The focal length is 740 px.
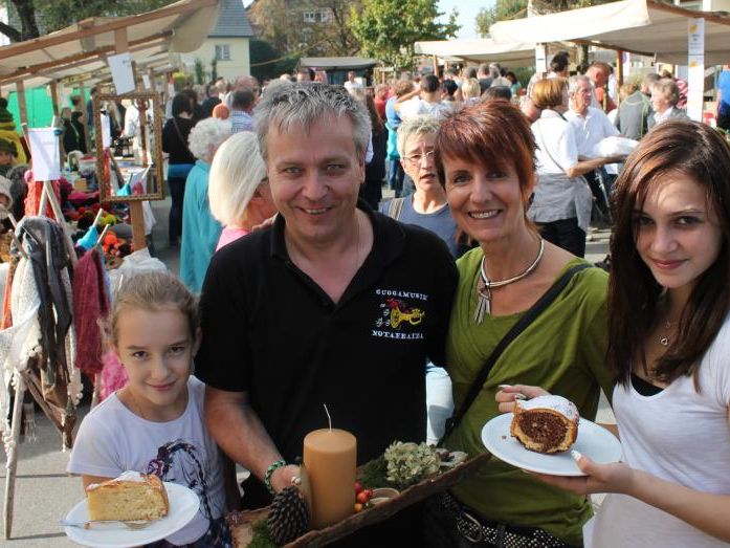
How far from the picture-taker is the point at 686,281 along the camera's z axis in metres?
1.69

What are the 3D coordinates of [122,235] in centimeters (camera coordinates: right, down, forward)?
(-234, -37, 711)

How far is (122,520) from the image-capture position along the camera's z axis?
1777 mm

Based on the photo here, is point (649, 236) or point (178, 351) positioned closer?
point (649, 236)

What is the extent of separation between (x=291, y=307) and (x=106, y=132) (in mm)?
5018

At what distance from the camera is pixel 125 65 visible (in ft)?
19.0

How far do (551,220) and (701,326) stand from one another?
16.4 feet

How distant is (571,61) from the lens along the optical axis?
20844mm

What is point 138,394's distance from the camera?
2361 mm

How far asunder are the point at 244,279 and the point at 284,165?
0.34 m

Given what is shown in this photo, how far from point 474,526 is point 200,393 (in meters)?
0.99

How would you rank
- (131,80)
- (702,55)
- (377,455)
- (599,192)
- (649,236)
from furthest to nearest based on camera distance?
(599,192), (702,55), (131,80), (377,455), (649,236)

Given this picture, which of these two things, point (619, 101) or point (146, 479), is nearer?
point (146, 479)

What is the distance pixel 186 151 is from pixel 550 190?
631 cm

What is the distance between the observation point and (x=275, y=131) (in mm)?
1967

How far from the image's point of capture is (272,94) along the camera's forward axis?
6.57ft

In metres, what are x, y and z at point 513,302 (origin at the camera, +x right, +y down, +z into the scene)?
(0.42, 0.08, 2.10)

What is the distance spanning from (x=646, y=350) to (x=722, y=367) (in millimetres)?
269

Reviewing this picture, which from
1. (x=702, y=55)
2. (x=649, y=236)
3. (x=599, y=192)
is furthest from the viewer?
(x=599, y=192)

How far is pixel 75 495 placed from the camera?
4.66 m

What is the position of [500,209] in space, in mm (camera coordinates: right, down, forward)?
(386, -186, 2107)

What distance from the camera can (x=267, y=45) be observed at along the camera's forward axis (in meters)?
73.1

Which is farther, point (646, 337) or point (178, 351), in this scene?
point (178, 351)
